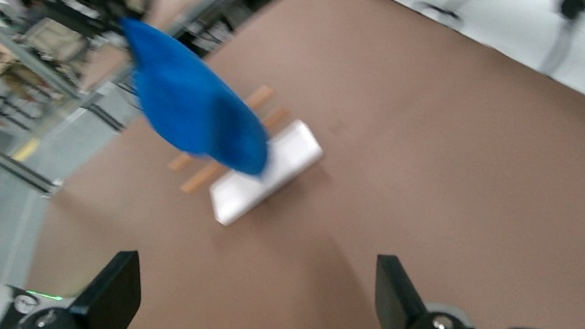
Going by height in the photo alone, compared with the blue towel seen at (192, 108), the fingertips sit lower.
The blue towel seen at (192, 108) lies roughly 27 cm from the fingertips.
